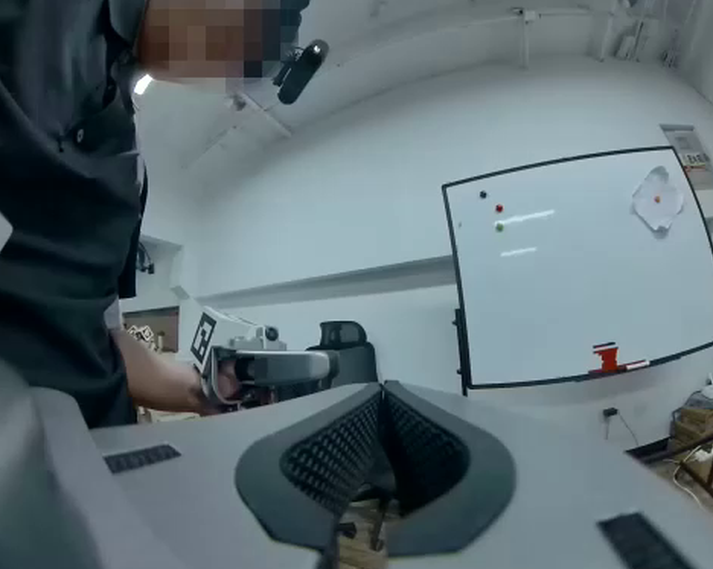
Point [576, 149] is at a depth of 0.92 meters.
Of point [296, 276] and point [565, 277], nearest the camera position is point [565, 277].
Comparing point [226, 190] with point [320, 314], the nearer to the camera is point [320, 314].
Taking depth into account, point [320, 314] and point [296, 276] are 0.35 meters apart.
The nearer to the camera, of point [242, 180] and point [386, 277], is point [386, 277].
